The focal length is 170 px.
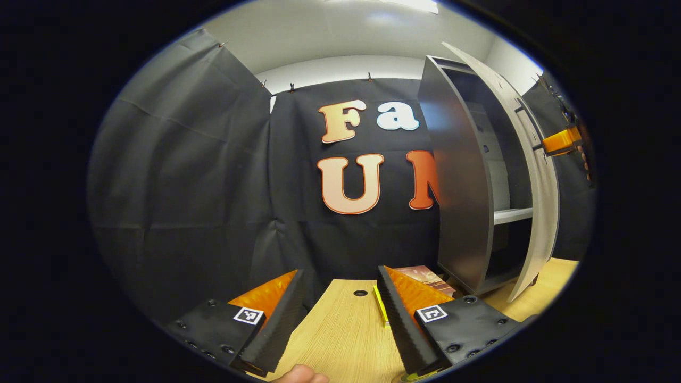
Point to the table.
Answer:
(346,335)

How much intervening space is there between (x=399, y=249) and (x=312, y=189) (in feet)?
1.80

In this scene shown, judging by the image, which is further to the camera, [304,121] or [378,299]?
[304,121]

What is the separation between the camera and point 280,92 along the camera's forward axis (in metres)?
0.96

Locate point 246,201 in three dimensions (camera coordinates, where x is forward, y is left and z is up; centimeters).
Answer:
(66.2, 40.5, -4.3)

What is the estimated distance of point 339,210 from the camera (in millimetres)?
811

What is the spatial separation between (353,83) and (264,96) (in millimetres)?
590

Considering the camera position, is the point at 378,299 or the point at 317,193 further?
the point at 317,193

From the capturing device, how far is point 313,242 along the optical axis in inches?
33.30

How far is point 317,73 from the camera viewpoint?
3.385 ft

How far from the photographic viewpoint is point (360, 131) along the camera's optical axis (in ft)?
2.71

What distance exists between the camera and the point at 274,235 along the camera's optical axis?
0.76 m

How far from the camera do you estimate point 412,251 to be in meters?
0.70

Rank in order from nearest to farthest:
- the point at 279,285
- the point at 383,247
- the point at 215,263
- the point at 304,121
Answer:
the point at 279,285 → the point at 215,263 → the point at 383,247 → the point at 304,121

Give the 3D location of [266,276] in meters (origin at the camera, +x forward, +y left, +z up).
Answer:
(0.640, 0.337, -0.440)

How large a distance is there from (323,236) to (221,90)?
37.82 inches

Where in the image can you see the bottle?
(409, 376)

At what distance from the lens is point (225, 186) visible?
562mm

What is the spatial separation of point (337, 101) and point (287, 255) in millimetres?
1026

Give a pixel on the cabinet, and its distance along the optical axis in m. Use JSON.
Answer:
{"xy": [463, 175], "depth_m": 0.386}
